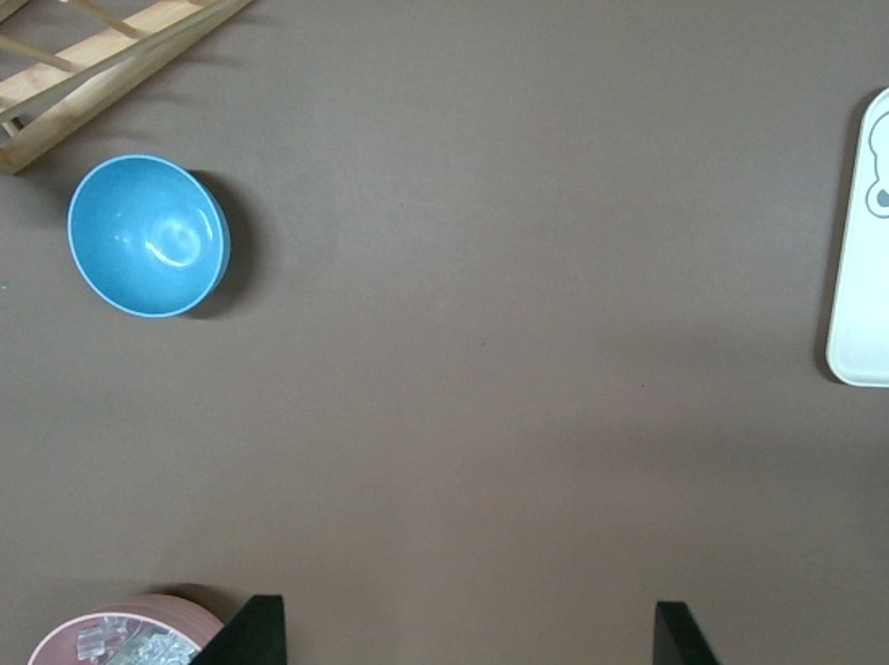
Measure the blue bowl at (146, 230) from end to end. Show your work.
Real span ≈ 13.5 cm
Edges: (94, 288), (199, 183)
Apparent span = √((199 - 94)² + (288 - 183)²) = 148 px
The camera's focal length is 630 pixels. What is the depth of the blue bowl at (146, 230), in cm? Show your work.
Distance from the camera = focal length × real span / apparent span = 630 × 13.5 / 148 = 57.5 cm
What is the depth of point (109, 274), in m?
0.56
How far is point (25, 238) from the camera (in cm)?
58.2
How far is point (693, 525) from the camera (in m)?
0.63
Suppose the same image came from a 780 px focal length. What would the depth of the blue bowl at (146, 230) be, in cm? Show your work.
Distance from the camera = focal length × real span / apparent span = 780 × 13.5 / 148 = 71.1 cm
